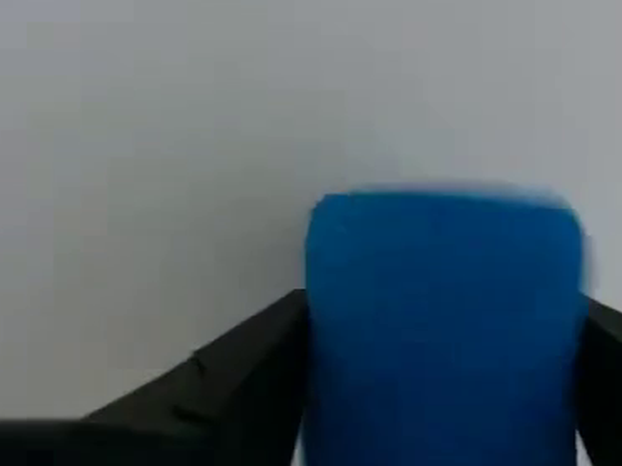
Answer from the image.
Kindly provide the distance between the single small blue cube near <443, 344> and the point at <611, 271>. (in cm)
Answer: 9.1 centimetres
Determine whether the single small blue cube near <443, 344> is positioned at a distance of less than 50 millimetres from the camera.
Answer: no
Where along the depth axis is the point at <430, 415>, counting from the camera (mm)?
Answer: 82 millimetres
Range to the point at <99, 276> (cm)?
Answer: 12.0 centimetres
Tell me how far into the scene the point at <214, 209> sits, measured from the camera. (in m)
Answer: 0.121 metres
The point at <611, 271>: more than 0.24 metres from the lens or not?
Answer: no
